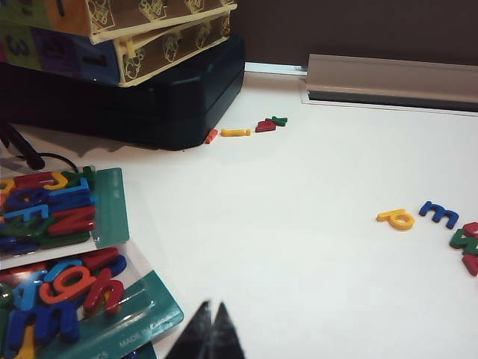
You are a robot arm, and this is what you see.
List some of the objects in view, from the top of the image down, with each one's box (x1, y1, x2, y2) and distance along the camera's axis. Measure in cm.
- colorful number box: [0, 12, 230, 87], 35.2 cm
- black plastic case: [0, 35, 245, 150], 39.2 cm
- pack of magnetic letters: [0, 166, 129, 269], 25.8 cm
- colorful number box: [0, 167, 96, 255], 26.4 cm
- red letter: [13, 172, 55, 190], 30.6 cm
- yellow letter: [43, 172, 68, 191], 30.6 cm
- blue letter m: [419, 201, 459, 229], 34.0 cm
- red letter: [48, 206, 96, 236], 25.5 cm
- yellow letter: [376, 209, 415, 230], 33.7 cm
- pack of magnetic letters: [0, 242, 184, 359], 22.4 cm
- red letter: [79, 247, 120, 272], 24.6 cm
- red letter: [39, 266, 96, 305], 22.0 cm
- red letter: [84, 268, 124, 314], 23.0 cm

